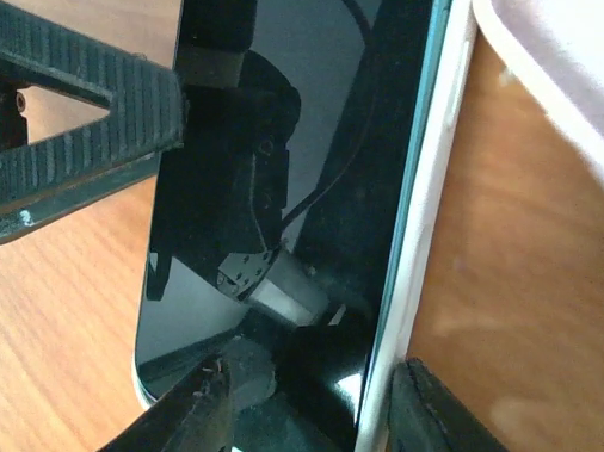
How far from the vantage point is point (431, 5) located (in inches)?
3.35

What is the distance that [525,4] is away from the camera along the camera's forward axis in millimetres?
86

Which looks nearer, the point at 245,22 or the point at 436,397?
the point at 436,397

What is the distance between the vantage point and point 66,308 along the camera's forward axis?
0.177m

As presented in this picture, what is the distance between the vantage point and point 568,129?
0.266 ft

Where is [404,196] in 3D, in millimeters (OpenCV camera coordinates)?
(19, -6, 88)

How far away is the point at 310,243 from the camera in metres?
0.099

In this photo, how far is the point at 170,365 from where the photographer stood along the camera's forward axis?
12.4 cm

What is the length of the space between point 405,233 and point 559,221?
2.8 cm

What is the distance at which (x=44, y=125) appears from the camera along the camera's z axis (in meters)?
0.202

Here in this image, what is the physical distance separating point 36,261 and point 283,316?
0.140 m

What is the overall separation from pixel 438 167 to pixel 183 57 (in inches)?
2.92

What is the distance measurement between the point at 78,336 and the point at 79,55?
4.45 inches

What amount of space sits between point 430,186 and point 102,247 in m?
0.125

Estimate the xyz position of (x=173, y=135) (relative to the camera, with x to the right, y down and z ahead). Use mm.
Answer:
(-27, -19, 98)

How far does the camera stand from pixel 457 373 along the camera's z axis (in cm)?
9.2

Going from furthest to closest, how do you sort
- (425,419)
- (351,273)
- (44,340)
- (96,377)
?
1. (44,340)
2. (96,377)
3. (351,273)
4. (425,419)

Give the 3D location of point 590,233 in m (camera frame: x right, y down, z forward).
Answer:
(0.050, 0.001, 0.080)

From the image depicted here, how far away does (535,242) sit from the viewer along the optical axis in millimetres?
86

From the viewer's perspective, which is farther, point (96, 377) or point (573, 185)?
point (96, 377)

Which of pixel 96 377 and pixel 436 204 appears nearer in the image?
pixel 436 204

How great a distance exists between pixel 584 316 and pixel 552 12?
55 mm

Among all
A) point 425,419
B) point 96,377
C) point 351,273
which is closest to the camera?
point 425,419
